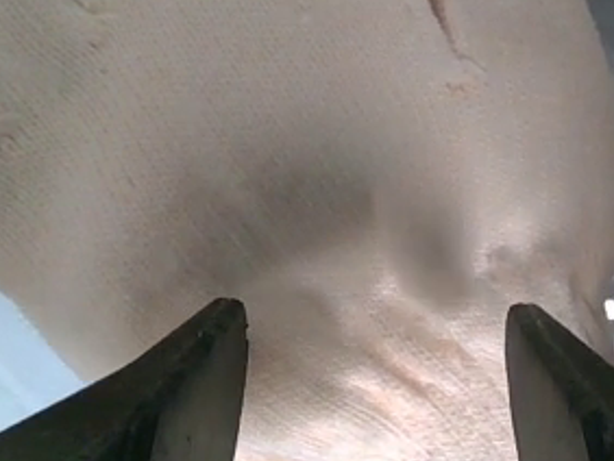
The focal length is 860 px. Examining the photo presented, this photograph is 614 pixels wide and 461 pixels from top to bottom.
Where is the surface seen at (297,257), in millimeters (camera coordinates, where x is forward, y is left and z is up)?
(159, 2, -5)

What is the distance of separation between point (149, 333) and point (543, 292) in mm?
75

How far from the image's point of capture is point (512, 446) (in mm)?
164

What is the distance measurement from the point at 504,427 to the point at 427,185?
49mm

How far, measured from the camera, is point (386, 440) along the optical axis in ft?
0.525

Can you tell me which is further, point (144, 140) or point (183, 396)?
point (144, 140)

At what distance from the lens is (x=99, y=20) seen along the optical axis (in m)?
0.149

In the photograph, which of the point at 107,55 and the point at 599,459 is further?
the point at 107,55

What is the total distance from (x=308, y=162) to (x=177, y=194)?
0.024 meters

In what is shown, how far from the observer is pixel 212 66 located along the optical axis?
15.2cm

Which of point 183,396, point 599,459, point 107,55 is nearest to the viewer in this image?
point 599,459

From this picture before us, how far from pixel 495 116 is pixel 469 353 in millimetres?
45

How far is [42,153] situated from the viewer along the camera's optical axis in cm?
15.4

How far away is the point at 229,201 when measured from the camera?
156 mm

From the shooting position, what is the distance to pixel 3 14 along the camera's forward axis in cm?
14.7

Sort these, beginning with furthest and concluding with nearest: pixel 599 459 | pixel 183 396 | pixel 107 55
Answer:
pixel 107 55 → pixel 183 396 → pixel 599 459

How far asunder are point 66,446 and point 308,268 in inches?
3.08

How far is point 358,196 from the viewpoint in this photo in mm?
157

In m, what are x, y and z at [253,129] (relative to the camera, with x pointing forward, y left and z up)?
(0.154, 0.009, 0.018)

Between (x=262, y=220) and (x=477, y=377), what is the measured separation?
5.0cm

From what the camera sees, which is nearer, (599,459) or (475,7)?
(599,459)

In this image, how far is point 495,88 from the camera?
156mm

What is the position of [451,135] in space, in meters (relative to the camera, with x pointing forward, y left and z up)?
(0.156, -0.027, 0.018)
